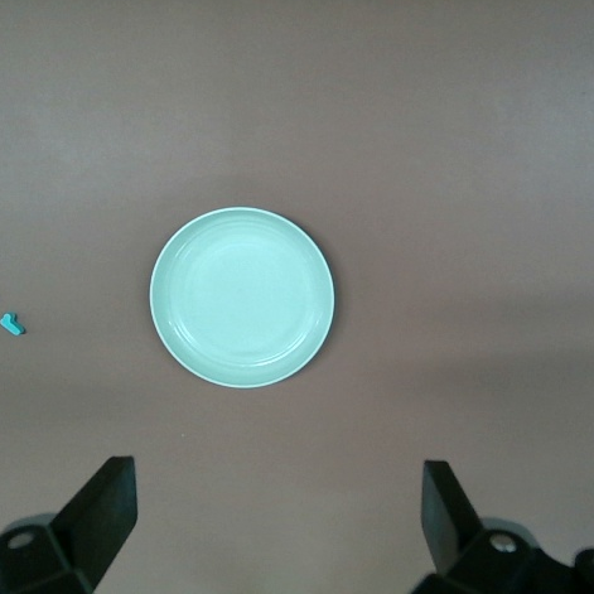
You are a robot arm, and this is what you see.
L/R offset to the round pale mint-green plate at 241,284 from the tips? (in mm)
left: 68 mm

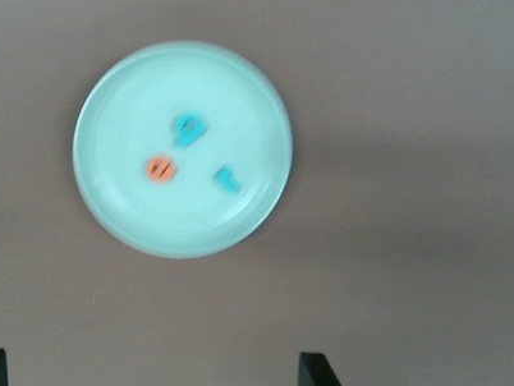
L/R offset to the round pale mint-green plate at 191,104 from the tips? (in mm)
right: 15 mm

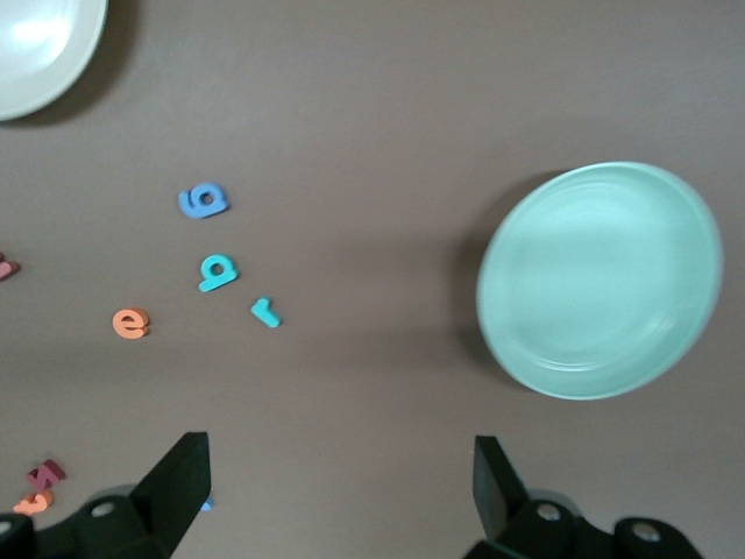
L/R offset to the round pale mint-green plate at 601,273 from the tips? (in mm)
right: 203 mm

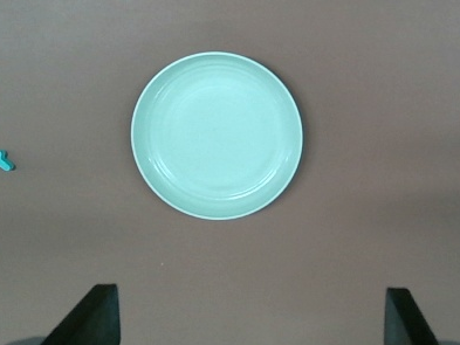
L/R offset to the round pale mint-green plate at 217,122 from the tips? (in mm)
left: 68 mm

